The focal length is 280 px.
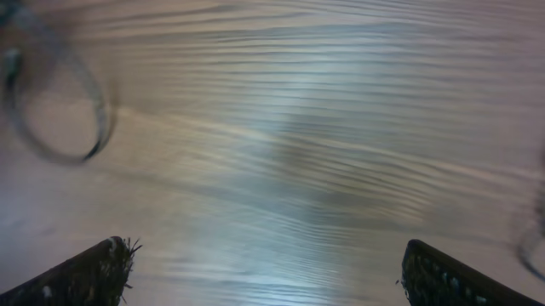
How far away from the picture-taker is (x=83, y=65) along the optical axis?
0.306 metres

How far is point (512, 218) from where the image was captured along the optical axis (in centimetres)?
26.7

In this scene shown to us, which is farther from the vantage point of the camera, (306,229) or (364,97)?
(306,229)

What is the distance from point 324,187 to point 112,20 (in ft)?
0.943

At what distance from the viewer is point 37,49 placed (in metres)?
0.311

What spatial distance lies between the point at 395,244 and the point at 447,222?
55 millimetres

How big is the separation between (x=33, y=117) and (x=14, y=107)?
27 millimetres

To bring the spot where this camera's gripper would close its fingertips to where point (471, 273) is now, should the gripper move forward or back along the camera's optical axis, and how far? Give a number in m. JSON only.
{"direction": "back", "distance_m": 0.025}

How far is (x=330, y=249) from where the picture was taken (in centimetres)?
29.7

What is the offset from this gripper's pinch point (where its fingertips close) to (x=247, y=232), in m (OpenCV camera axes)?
(-0.025, 0.055, 0.213)

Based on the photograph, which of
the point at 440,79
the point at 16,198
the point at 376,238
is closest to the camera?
the point at 440,79

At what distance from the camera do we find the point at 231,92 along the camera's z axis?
0.944 ft

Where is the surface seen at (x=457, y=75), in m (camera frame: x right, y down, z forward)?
(0.176, -0.072, 0.256)

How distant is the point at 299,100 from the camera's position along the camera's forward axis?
11.00 inches

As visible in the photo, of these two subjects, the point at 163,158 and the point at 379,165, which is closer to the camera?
the point at 379,165

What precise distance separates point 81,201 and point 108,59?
6.83 inches

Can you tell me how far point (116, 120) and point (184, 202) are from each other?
121 mm

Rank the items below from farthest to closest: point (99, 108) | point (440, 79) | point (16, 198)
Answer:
point (16, 198) > point (99, 108) > point (440, 79)

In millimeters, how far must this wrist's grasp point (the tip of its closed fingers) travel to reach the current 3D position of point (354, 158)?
206

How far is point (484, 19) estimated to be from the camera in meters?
0.247

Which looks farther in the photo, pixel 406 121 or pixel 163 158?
pixel 163 158

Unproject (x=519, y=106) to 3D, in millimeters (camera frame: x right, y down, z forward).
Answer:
(231, -42, 253)

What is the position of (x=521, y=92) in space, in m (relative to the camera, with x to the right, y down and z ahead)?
(0.231, -0.055, 0.251)

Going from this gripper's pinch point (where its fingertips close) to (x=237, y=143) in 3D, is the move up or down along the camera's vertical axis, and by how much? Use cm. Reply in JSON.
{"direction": "up", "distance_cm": 4.4}

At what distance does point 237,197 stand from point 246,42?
0.163m

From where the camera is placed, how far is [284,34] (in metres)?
0.272

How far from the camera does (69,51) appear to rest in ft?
1.004
